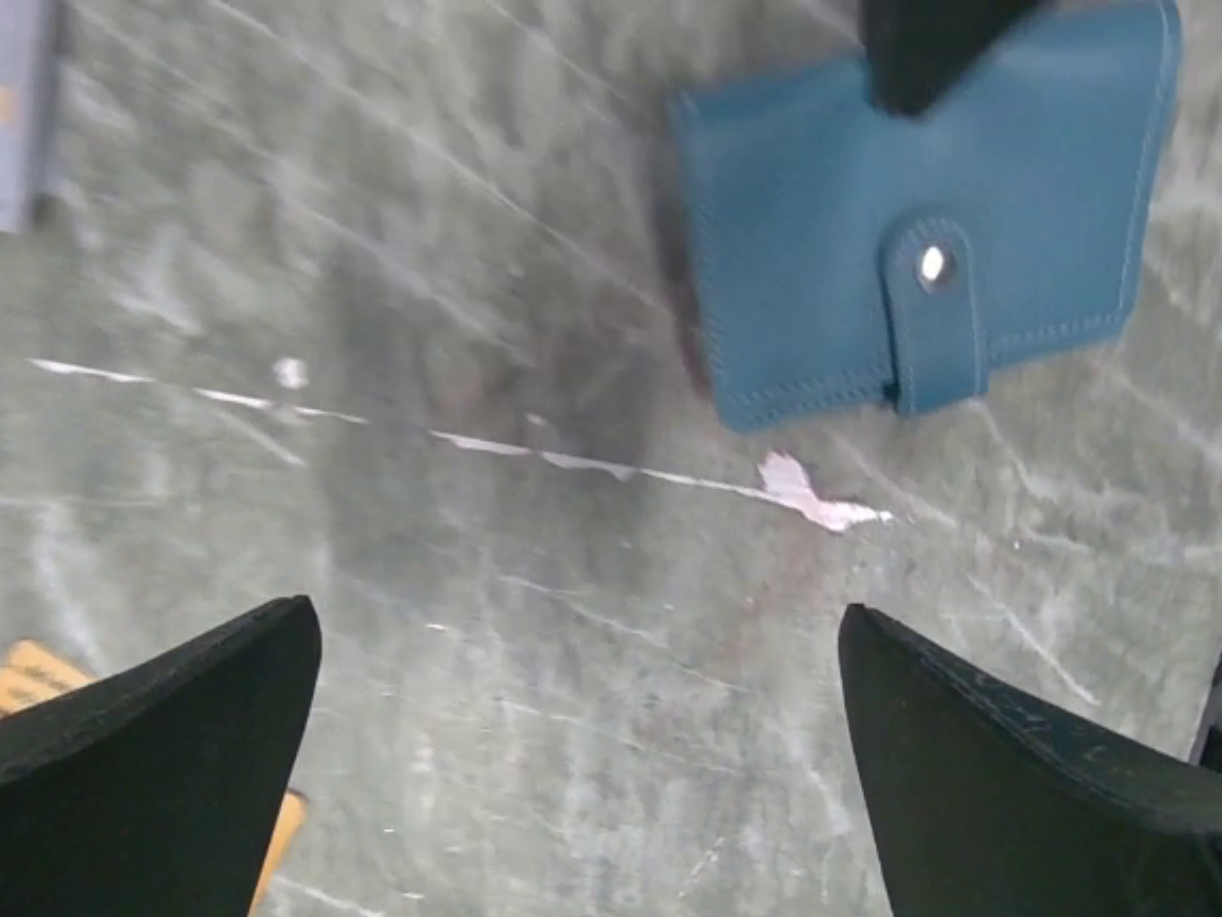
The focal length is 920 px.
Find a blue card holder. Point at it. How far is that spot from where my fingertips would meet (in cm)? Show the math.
Where the fingertips would meet: at (574, 625), depth ≈ 14.9 cm
Blue card holder: at (918, 244), depth ≈ 20.1 cm
Ahead = object depth - fingertip depth = 20.1 - 14.9 = 5.2 cm
Right of the fingertips ≈ 7.3 cm
Down from the fingertips ≈ -7.7 cm
Distance = √(ahead² + right² + down²) = √(5.2² + 7.3² + (-7.7)²) = 11.8 cm
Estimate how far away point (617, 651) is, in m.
0.242
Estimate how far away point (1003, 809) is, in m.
0.088
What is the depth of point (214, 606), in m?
0.235
